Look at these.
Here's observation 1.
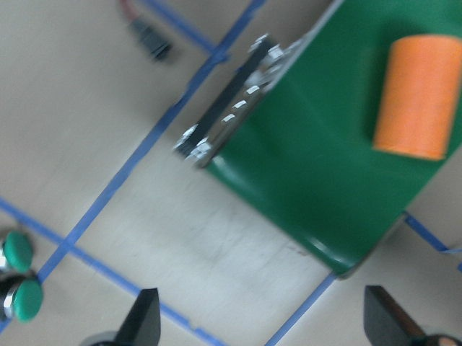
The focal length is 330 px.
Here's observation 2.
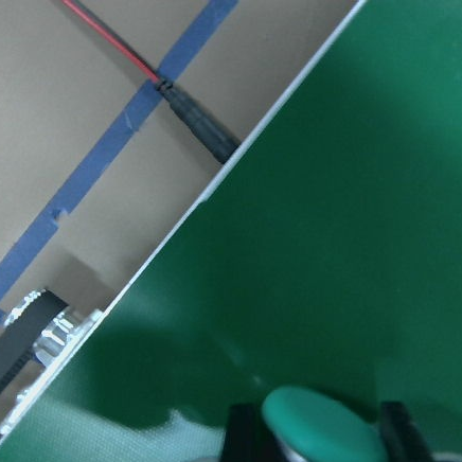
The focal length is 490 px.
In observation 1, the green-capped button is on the left.
